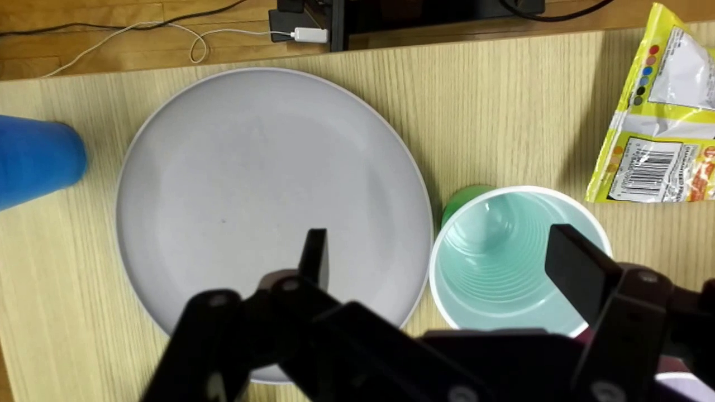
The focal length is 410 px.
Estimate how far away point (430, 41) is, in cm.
96.0
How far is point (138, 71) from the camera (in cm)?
33.2
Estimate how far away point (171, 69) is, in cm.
32.8
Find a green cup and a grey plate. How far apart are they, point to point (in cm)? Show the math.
Green cup: at (496, 252), depth: about 32.3 cm
Grey plate: at (268, 168), depth: about 33.4 cm
Gap in the image plane: about 19.5 cm
Depth gap = 33.4 - 32.3 = 1.1 cm
Total distance = sqrt(gap in the image plane^2 + depth gap^2) = sqrt(19.5^2 + 1.1^2) = 19.5 cm
